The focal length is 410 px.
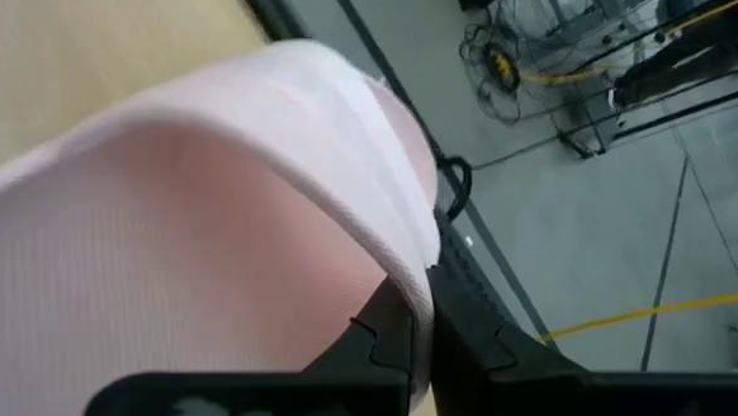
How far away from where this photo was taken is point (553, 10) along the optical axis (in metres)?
2.230

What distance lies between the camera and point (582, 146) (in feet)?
8.249

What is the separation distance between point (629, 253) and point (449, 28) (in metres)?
2.011

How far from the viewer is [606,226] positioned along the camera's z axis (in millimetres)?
2636

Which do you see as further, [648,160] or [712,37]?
[648,160]

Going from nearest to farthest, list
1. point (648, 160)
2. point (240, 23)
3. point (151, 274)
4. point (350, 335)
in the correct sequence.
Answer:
point (350, 335) < point (151, 274) < point (240, 23) < point (648, 160)

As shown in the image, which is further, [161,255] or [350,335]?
[161,255]

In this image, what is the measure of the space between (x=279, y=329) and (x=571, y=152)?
2.736 meters

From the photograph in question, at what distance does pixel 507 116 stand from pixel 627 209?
1466 millimetres

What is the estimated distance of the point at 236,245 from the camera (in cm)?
14.1

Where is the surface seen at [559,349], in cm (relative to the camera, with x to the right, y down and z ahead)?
(93.5, 69.3, 196.7)

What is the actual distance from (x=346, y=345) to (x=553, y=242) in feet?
7.578

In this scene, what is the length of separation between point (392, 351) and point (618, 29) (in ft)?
9.137

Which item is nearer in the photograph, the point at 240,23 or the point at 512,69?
the point at 240,23

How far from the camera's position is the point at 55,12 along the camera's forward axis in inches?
6.59

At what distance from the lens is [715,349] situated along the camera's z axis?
11.346ft

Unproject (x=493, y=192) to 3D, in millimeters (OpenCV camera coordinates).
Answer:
(582, -73, 1903)

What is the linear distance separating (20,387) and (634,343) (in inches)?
122.67

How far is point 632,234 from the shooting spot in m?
2.878

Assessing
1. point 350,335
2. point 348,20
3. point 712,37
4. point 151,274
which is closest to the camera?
point 350,335

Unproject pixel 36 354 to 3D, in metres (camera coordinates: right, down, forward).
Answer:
(-0.094, 0.042, 0.115)

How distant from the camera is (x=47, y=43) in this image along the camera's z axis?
163mm

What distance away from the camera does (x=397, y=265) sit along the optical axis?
0.275 ft
